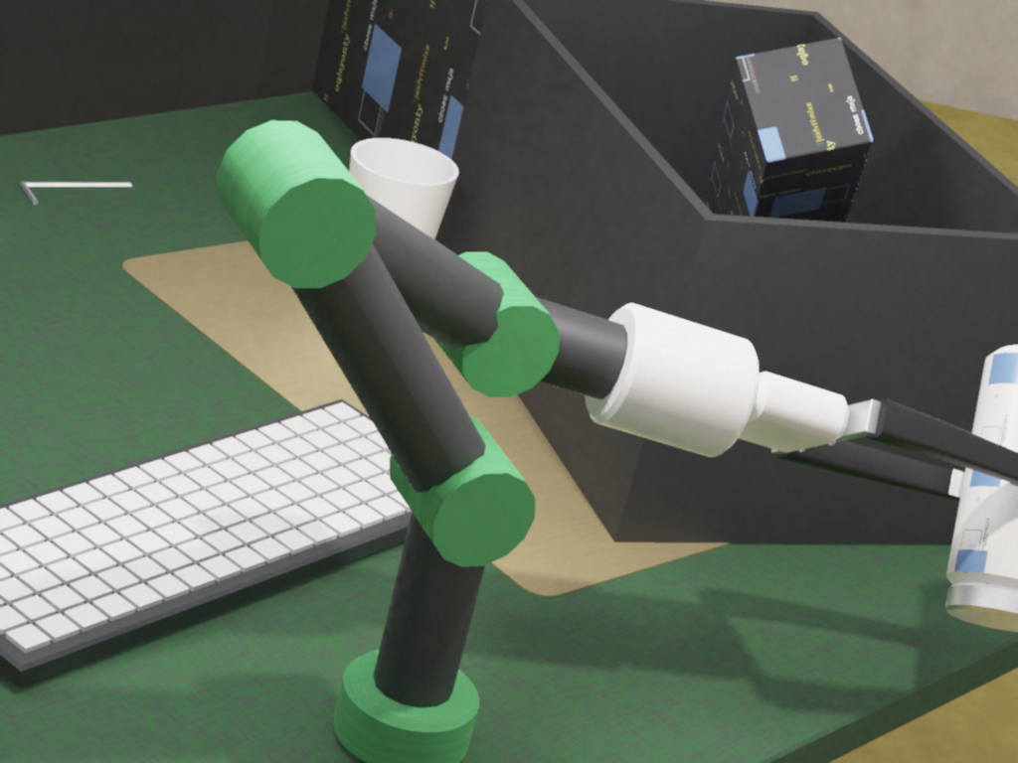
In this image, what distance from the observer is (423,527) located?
1188 millimetres

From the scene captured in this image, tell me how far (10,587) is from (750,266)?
46.1 cm

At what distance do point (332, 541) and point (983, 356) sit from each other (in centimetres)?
42.8

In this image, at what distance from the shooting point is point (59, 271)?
1658 mm

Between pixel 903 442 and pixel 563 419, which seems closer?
pixel 903 442

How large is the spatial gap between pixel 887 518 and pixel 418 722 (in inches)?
17.65

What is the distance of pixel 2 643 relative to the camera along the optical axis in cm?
124.4

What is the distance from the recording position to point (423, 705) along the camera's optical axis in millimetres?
1241

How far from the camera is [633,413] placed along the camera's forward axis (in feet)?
4.164

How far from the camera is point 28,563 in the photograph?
4.288 feet

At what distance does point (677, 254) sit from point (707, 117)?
0.402 metres

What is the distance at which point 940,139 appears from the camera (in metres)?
1.636

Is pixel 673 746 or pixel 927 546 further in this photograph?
pixel 927 546

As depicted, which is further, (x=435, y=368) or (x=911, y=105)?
(x=911, y=105)

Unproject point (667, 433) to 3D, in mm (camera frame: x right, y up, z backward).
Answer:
(83, -27, -1282)

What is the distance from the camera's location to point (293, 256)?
1.063m

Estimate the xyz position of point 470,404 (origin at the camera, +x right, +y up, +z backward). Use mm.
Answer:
(-25, -15, -1617)
